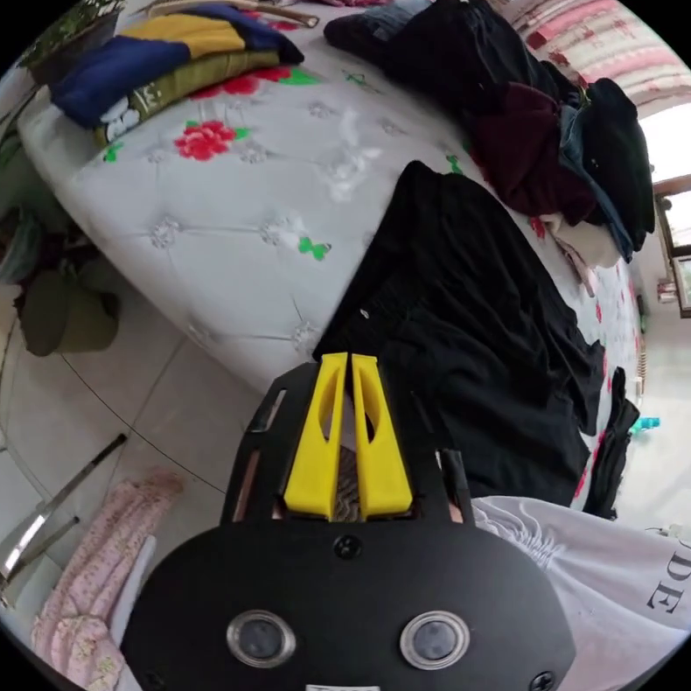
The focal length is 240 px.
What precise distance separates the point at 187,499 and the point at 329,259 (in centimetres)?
143.4

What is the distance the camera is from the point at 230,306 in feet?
0.897

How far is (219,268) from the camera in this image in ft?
0.878

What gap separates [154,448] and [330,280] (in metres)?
1.357

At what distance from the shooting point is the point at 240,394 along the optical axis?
1.183 m

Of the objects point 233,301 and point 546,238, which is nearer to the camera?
point 233,301

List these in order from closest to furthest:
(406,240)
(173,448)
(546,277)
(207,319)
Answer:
(207,319) → (406,240) → (546,277) → (173,448)

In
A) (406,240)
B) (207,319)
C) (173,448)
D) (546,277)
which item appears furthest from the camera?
(173,448)

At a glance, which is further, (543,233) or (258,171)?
(543,233)

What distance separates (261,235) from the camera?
0.936ft

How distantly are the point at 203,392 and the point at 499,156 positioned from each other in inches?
58.55

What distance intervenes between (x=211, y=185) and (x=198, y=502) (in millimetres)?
1440

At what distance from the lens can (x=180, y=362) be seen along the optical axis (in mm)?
1098

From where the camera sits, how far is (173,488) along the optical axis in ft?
3.087

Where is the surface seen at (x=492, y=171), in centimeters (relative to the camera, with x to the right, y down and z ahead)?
(35.4, -43.2, 44.5)

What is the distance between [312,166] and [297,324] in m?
0.250

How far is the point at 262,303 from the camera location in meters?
0.284

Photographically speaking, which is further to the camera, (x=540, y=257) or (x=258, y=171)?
(x=540, y=257)

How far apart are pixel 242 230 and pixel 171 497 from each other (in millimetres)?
1323

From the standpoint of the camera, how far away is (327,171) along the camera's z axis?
324mm

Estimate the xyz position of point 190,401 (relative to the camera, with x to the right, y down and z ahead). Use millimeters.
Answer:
(-807, 279, 1097)

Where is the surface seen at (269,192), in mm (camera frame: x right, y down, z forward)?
(-106, -212, 293)

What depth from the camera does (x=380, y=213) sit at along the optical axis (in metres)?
0.351
